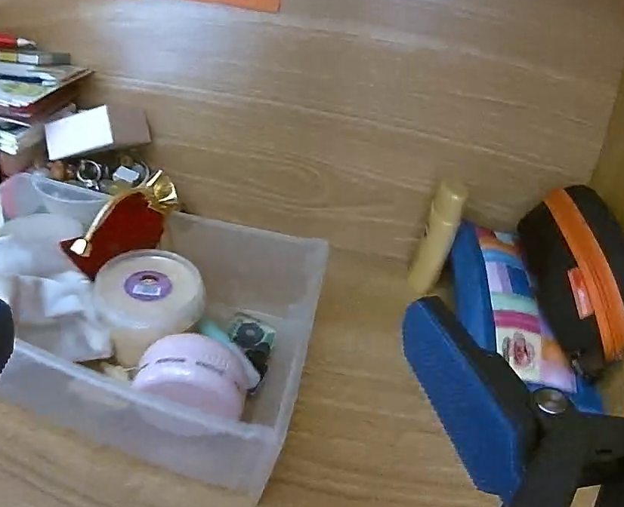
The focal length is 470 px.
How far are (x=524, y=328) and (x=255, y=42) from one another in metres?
0.31

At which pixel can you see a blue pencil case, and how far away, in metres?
(508, 310), 0.312 metres

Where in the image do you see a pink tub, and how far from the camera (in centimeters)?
(195, 376), 22.5 centimeters

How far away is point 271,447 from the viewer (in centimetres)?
19.4

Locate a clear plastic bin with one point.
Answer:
(289, 296)

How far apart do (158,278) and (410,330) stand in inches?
8.04

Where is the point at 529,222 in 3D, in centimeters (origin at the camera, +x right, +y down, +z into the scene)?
(19.0, -1.8, 37.3)

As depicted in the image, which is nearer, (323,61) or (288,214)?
(323,61)

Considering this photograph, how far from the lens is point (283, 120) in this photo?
15.78 inches

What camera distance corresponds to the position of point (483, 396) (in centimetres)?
8.0

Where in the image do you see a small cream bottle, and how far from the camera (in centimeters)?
(440, 231), 38.3 centimeters

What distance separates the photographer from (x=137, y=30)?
1.203ft

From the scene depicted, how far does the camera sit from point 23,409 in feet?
0.79

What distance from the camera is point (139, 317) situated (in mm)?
248

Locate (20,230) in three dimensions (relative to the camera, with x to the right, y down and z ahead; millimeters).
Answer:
(-209, -10, 291)

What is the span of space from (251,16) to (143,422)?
0.32 meters

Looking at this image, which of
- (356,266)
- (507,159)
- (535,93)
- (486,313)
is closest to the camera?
(486,313)

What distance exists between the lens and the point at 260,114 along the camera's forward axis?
1.312 ft

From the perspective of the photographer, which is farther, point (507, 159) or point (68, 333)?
point (507, 159)

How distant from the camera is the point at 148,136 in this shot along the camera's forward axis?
41.6cm

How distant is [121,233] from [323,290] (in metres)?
0.19

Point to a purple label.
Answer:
[149, 296]
